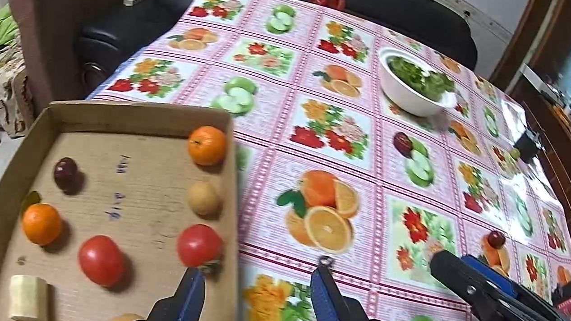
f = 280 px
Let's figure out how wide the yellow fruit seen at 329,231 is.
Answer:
I'd say 48 mm.
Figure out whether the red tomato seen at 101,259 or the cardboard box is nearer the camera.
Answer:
the red tomato
